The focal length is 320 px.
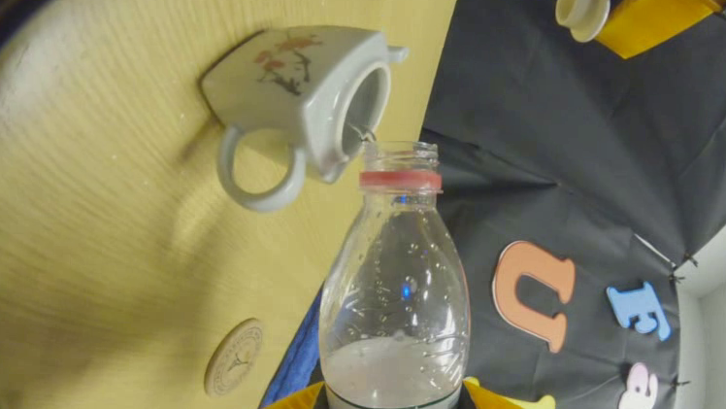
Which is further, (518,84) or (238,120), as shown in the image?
(518,84)

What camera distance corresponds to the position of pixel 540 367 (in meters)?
0.607

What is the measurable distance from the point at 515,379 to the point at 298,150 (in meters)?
0.791

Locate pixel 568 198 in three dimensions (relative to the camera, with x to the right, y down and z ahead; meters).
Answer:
(0.771, -0.053, 0.999)

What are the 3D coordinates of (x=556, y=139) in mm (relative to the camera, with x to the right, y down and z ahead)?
(648, -281, 901)

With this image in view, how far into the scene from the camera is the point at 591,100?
0.787m

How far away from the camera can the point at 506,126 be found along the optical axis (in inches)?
37.77

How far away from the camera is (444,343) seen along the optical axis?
96mm

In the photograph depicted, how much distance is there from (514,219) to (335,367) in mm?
933

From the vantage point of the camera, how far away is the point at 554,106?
83.3 centimetres

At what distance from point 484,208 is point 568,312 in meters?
0.453

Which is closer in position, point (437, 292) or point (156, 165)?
point (437, 292)

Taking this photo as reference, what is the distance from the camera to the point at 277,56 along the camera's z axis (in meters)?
0.114

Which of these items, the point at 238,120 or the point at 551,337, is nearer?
the point at 238,120

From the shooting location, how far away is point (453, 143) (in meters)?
1.067

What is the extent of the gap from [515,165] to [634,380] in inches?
39.12

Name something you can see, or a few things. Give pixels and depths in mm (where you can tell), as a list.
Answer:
- white teapot lid (577,5)
- round coaster (234,358)
- white flowered teapot (290,101): 105 mm
- clear water bottle (398,319)

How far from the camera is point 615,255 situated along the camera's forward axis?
895 millimetres
